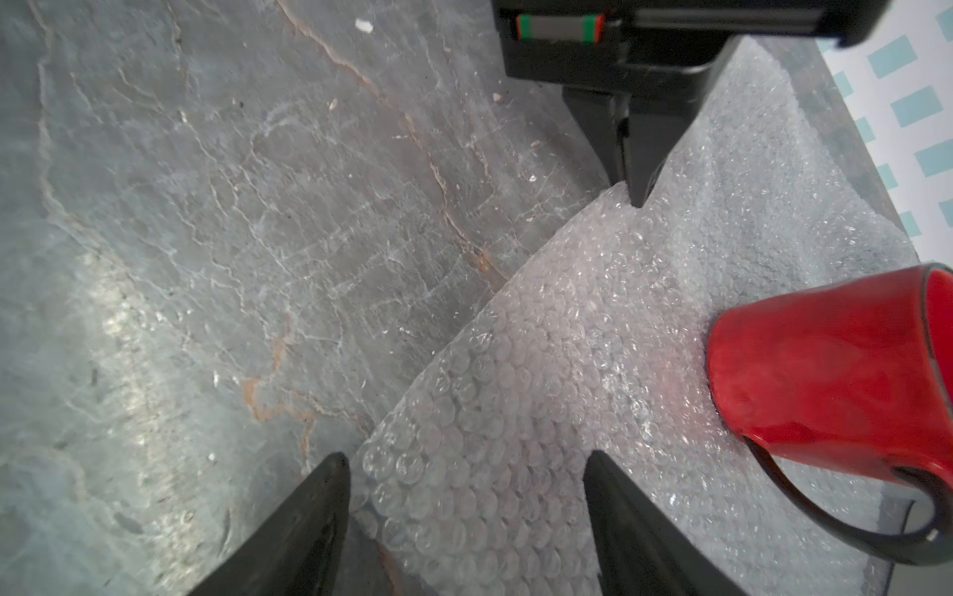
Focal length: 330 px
In the camera image, does the red mug at pixel x=832, y=363 fail to be on the gripper's left?
Options: yes | no
=> yes
Which border of the frame, left or right, lies nearest the red mug at pixel x=832, y=363?
Options: left | right
=> right
